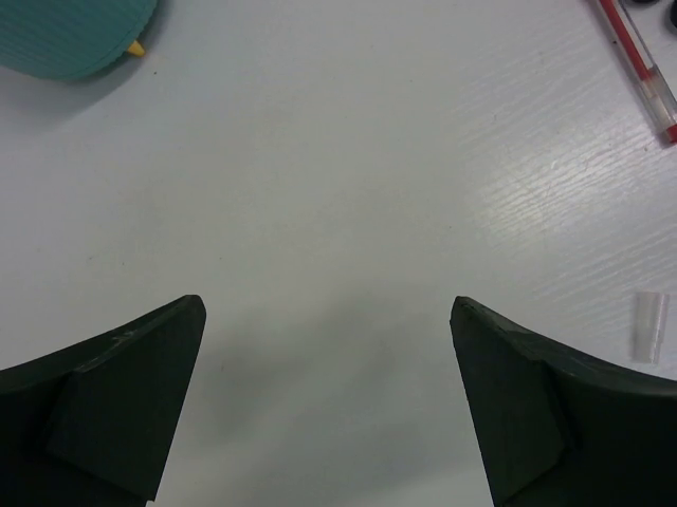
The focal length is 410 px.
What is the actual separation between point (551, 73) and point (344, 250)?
0.136m

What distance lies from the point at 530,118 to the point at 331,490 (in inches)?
8.74

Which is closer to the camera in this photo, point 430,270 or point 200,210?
point 430,270

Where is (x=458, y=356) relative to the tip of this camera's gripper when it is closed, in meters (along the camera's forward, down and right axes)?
(-0.008, 0.017, 0.046)

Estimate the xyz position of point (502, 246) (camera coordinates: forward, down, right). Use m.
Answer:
(0.206, -0.006, 0.081)

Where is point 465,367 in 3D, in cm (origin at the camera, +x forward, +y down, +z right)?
(13.3, 3.5, 4.0)

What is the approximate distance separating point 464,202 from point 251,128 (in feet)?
0.425

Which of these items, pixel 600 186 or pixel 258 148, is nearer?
pixel 600 186

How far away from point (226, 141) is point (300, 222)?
0.069 metres

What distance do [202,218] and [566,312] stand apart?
0.206 m

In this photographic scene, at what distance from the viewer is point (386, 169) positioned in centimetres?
22.2

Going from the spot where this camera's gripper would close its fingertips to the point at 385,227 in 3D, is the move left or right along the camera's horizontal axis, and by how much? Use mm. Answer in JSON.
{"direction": "right", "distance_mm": 29}

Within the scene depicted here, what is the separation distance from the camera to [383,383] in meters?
0.220

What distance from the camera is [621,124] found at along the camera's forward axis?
19.3 cm

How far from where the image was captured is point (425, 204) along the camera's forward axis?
21.6cm

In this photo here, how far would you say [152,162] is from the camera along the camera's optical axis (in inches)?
10.22

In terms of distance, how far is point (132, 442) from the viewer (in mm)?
101

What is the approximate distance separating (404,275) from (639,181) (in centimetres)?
11.8

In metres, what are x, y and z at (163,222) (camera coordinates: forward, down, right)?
(0.257, -0.023, -0.111)

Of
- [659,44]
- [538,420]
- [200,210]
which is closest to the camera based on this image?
[538,420]

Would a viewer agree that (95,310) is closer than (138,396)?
No

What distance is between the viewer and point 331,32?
0.757 feet

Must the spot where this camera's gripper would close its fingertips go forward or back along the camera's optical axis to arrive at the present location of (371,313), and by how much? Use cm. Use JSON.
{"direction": "forward", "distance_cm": 7.3}

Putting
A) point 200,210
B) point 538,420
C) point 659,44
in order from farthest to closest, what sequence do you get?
point 200,210 > point 659,44 > point 538,420

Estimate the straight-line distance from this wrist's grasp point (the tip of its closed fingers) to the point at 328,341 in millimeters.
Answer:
84

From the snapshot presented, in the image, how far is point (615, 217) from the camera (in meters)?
0.193

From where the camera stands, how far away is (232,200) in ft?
0.803
